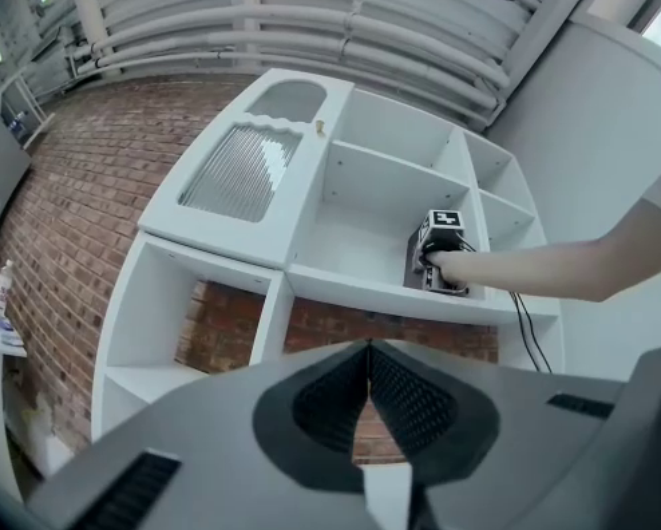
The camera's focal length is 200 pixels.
Query: What's the distance from my viewpoint to the spot at x=190, y=196?
A: 336 mm
B: 580 mm
C: 1729 mm
D: 1001 mm
Result: A
Query: distance camera the spot at x=422, y=118
A: 1879 mm
B: 1241 mm
C: 541 mm
D: 820 mm
Result: C
Query: Distance, the spot at x=422, y=118 to the spot at x=493, y=337?
A: 1430 mm
B: 848 mm
Result: B
Query: How far into the scene is the spot at x=486, y=190, counting from the camera?
A: 673 mm
B: 1293 mm
Result: A
Query: Could you estimate how far the spot at x=493, y=337 is from the camera?
A: 269 mm
B: 590 mm
Result: B
